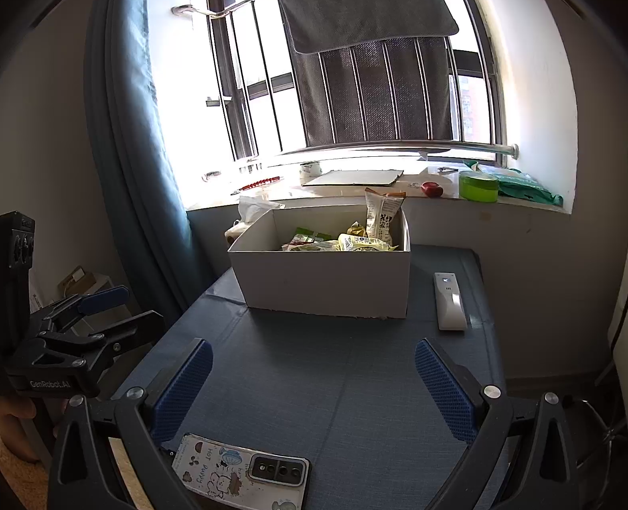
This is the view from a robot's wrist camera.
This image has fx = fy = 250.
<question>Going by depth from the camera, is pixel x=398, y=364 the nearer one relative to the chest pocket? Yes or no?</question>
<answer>Not in this picture</answer>
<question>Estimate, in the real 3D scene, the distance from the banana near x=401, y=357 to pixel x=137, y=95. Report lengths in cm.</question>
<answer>No banana in view</answer>
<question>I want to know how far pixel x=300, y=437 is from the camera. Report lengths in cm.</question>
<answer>21.9</answer>
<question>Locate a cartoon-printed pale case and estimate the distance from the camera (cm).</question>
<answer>x=240, y=471, 17.4 cm</answer>
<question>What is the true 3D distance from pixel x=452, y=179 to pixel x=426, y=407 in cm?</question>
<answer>63.6</answer>
